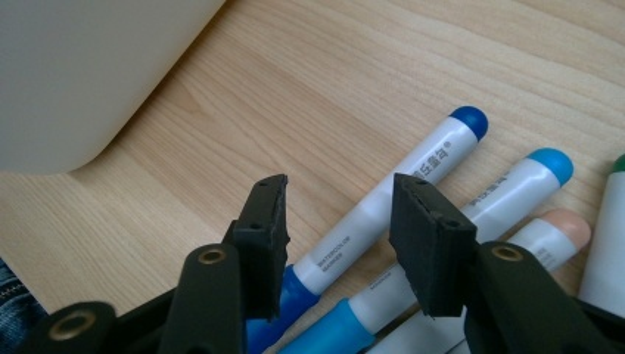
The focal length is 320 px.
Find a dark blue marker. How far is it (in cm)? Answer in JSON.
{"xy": [372, 217], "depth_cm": 11.7}
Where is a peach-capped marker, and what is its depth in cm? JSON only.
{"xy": [563, 229], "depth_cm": 10.3}
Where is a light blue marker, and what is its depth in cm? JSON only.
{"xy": [509, 189], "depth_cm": 10.7}
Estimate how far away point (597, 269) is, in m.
0.10
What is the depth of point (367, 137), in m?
0.13
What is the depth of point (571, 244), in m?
0.10
